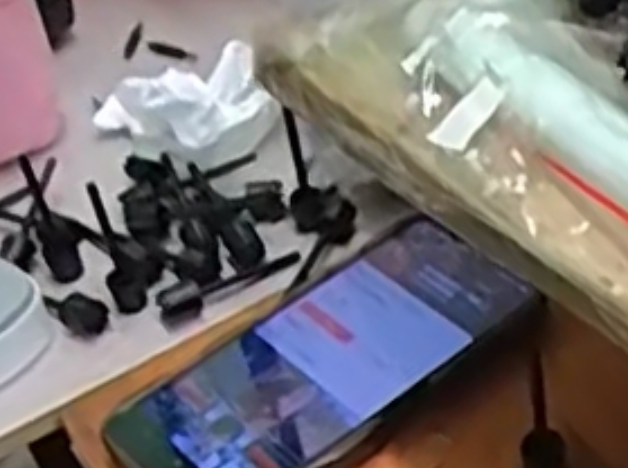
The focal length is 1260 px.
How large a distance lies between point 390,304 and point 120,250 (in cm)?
12.6

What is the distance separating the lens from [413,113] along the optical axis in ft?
1.218

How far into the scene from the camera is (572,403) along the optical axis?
446 millimetres

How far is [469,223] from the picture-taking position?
359mm

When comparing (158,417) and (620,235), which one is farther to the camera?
(158,417)

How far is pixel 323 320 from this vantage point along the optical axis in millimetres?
492

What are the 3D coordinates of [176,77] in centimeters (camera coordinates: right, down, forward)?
(-6.2, -7.1, 59.1)

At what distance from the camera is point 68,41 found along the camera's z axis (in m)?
0.699

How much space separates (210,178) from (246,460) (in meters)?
0.169

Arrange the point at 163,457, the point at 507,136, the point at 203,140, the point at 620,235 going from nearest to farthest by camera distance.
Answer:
1. the point at 620,235
2. the point at 507,136
3. the point at 163,457
4. the point at 203,140

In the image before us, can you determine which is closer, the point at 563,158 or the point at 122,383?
the point at 563,158

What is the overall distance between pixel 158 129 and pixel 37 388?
0.135m

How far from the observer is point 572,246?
32.5cm

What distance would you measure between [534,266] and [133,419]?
0.186 metres

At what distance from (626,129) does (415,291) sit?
0.175 meters

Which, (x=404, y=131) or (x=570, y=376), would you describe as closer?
(x=404, y=131)

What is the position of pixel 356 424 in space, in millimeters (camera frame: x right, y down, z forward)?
(15, 69, 454)

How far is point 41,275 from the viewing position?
561 mm

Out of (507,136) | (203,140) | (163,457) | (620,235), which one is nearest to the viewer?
(620,235)

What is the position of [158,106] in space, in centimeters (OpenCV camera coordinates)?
(-6.8, -5.6, 57.7)

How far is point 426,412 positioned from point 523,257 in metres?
0.131

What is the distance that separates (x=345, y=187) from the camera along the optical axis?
559 millimetres

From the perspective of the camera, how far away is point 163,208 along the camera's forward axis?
1.829 feet
